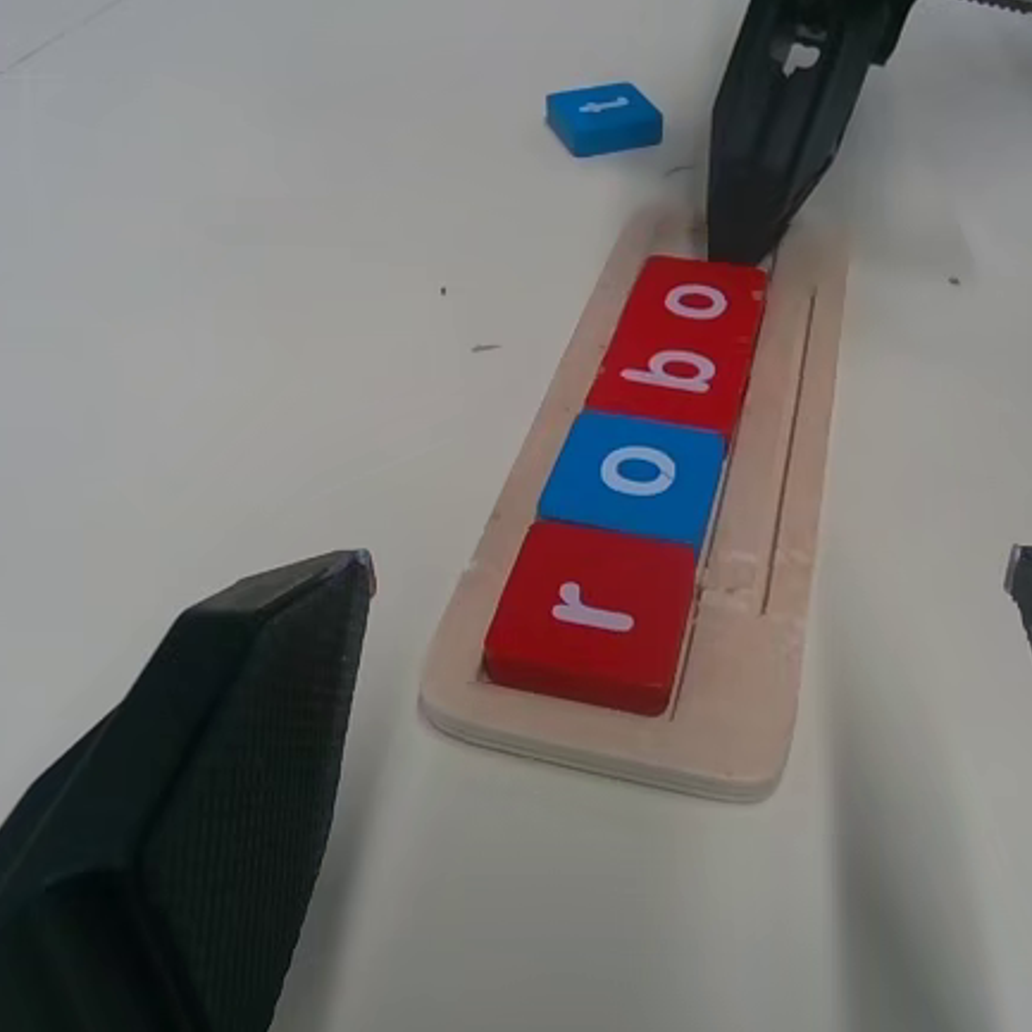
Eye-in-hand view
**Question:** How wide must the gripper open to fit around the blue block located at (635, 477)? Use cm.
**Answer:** Something like 3.0 cm.

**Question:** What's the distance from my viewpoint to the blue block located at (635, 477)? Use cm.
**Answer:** 18.0 cm, roughly.

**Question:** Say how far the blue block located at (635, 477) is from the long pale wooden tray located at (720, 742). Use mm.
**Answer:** It comes to 54 mm.

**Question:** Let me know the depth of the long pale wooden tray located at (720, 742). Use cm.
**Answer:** It's about 15.0 cm away.

